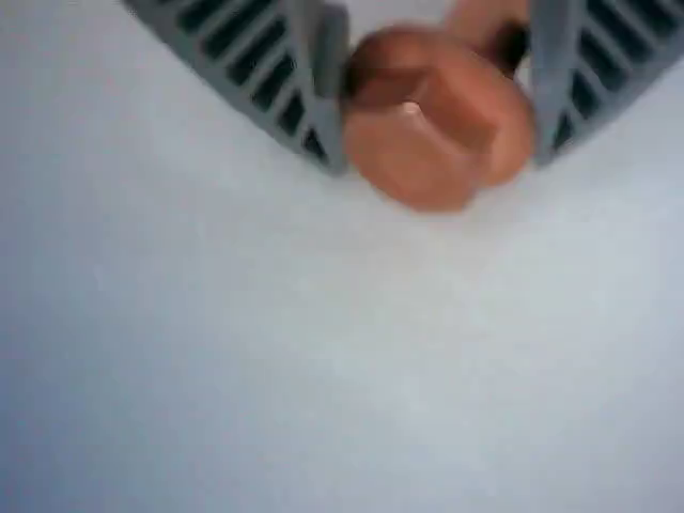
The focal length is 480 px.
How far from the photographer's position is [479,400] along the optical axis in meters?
0.153

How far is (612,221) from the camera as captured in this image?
0.432 ft

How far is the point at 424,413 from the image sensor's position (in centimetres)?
15.6

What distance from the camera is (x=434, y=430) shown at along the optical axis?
0.516ft

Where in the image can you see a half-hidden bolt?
(429, 128)

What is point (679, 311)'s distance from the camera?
5.37 inches

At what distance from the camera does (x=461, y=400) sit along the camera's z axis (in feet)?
0.504
